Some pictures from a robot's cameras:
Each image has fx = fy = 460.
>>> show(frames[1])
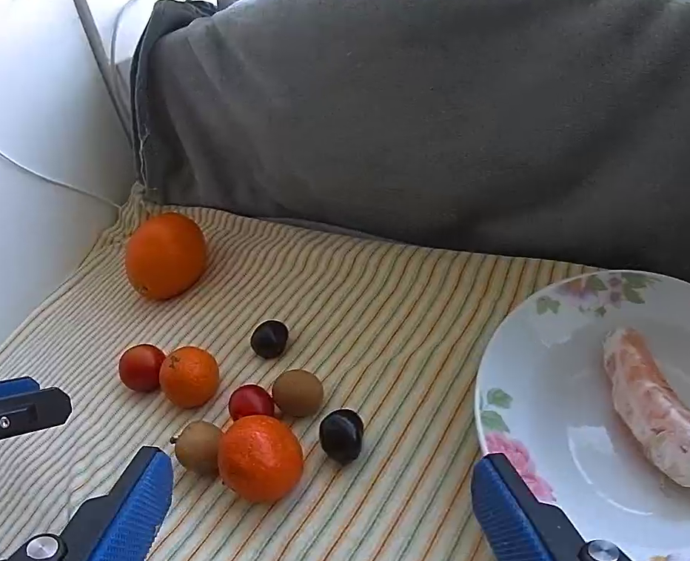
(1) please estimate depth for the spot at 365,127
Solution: 280mm
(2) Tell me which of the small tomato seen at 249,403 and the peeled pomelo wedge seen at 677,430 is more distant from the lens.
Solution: The small tomato
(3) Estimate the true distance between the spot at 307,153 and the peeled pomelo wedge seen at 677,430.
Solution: 284mm
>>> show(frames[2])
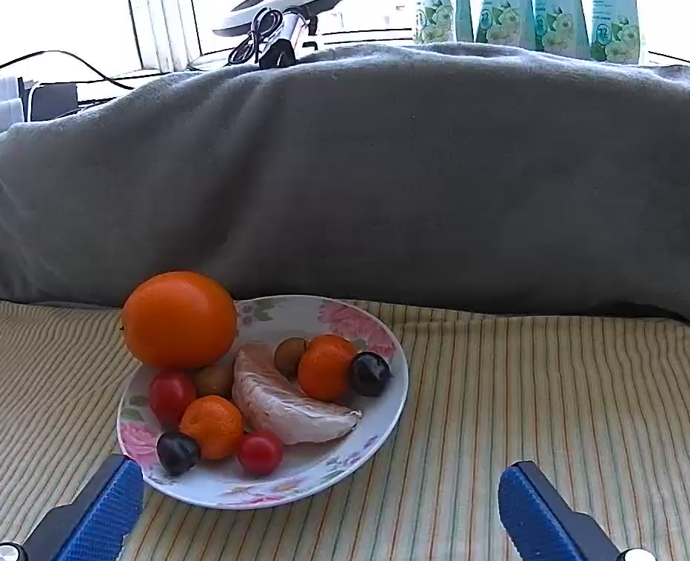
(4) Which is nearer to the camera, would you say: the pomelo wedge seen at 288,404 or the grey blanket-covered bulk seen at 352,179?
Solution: The pomelo wedge
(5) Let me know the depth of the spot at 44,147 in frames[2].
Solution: 293mm
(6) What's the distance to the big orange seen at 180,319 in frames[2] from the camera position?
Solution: 251mm
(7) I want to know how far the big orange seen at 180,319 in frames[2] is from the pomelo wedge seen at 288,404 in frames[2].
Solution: 80mm
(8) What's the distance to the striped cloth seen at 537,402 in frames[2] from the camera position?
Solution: 256mm
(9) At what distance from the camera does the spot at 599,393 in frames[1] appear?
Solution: 198mm
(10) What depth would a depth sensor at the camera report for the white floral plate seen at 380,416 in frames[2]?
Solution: 231mm
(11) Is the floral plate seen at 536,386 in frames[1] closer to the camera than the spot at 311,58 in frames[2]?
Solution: Yes
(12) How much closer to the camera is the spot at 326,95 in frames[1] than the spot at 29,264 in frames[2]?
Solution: 108mm
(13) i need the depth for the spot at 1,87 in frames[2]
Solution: 349mm
